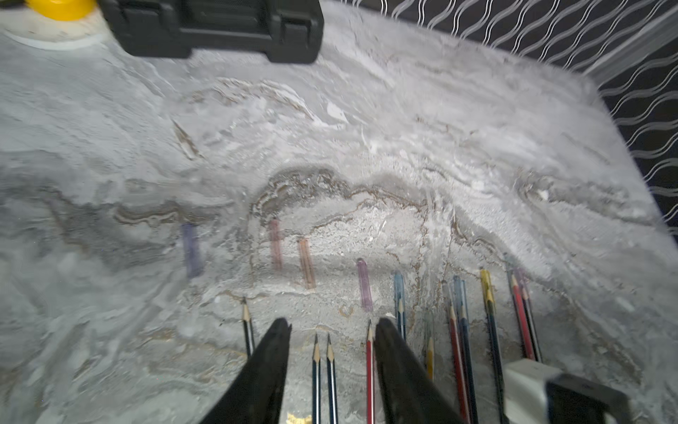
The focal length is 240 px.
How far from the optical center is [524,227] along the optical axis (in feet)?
1.12

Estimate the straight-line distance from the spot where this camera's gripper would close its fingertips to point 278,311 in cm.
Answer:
14.5

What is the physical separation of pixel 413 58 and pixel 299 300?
40.4cm

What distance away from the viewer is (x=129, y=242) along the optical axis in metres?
0.21

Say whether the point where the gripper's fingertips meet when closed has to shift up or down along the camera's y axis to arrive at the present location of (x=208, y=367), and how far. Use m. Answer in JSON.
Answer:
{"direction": "down", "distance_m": 0.078}

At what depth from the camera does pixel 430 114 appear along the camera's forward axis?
0.37m

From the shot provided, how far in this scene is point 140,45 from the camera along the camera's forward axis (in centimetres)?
25.7

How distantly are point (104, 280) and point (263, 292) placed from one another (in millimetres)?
128

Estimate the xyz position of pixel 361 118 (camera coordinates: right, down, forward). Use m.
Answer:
(0.039, -0.107, 0.330)

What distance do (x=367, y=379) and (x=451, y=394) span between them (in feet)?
0.30

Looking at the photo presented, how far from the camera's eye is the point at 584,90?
53.6 centimetres

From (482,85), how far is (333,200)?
0.37m

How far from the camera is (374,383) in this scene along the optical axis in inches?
8.76

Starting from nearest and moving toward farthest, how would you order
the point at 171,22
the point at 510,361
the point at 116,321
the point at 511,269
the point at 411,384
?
1. the point at 411,384
2. the point at 116,321
3. the point at 171,22
4. the point at 510,361
5. the point at 511,269

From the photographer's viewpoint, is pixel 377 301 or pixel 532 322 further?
pixel 532 322

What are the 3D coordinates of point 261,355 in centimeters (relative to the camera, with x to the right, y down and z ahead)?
(-2.3, 4.5, 7.4)

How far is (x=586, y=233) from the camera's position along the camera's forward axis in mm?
372

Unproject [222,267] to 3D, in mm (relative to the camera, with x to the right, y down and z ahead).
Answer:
(-104, 59, 222)

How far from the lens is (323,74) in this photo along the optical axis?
33.8 cm

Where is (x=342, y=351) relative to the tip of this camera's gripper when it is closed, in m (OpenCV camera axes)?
(0.009, 0.084, 0.130)

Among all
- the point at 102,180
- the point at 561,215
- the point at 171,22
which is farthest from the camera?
the point at 561,215

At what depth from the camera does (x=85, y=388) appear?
172mm

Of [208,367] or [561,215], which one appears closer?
[208,367]

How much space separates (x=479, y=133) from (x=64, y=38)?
1.779 ft

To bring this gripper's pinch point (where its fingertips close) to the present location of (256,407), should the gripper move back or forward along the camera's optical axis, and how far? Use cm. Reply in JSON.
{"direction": "back", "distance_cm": 3.4}

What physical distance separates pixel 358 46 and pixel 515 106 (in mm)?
312

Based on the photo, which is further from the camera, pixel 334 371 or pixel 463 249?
pixel 463 249
